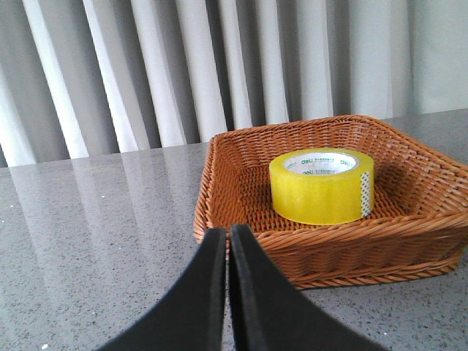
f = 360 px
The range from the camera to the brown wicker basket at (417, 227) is 252 millimeters.
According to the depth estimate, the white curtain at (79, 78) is 745 millimeters from the camera.
